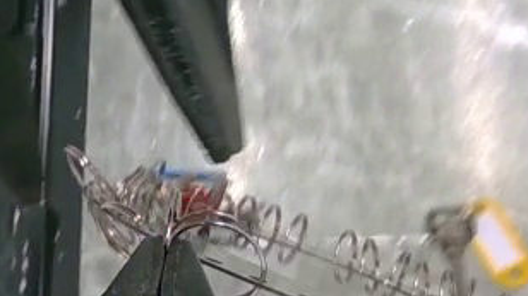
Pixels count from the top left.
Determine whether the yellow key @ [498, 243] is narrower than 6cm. yes
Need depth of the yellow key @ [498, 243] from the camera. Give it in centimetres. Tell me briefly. The camera sees the yellow key @ [498, 243] at a depth of 35.6cm.
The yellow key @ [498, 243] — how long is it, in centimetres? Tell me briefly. The length of the yellow key @ [498, 243] is about 4.9cm.
